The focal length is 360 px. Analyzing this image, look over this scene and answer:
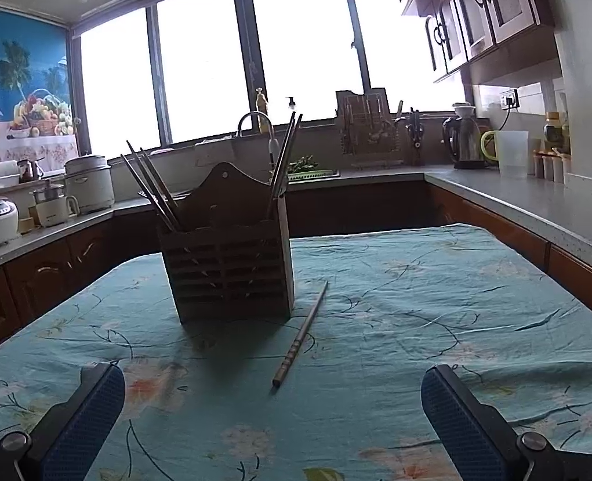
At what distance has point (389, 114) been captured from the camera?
1.692 meters

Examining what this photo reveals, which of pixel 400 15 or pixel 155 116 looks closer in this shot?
pixel 400 15

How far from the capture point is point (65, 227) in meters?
1.261

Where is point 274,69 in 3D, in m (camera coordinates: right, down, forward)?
(-0.117, -1.054, 2.027)

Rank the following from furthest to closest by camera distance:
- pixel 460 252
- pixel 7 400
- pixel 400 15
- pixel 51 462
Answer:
pixel 400 15, pixel 460 252, pixel 7 400, pixel 51 462

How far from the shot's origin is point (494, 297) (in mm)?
378

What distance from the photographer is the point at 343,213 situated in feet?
4.752

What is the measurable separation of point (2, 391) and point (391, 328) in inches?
17.37

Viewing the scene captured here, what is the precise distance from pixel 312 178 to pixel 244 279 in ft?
3.669

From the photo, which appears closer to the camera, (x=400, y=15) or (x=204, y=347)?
(x=204, y=347)

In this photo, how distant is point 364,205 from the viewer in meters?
1.429

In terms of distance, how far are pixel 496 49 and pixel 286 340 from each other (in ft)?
4.106

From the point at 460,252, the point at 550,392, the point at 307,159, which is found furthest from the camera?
the point at 307,159

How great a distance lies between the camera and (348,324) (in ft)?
1.241

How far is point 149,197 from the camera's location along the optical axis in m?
0.410

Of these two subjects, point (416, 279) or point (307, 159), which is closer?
point (416, 279)

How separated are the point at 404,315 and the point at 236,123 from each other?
2.013 m

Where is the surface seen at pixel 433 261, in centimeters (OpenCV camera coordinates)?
(21.2, 3.1, 52.1)

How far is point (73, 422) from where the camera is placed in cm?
6.7

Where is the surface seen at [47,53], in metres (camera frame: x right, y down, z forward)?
(-1.670, -1.335, 1.772)

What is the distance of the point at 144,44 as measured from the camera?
204.1 cm

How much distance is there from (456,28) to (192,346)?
1656 millimetres

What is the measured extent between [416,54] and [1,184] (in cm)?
246.4
